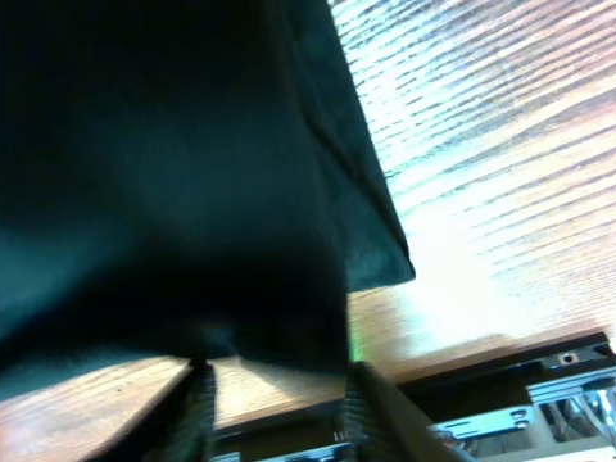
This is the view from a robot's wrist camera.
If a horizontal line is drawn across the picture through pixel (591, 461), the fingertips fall above it.
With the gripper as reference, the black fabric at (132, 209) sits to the left.
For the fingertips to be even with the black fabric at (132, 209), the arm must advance 2.4 centimetres.
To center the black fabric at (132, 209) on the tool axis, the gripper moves 3.6 centimetres to the left and 3.2 centimetres up.
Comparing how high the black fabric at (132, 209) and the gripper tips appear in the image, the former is higher.
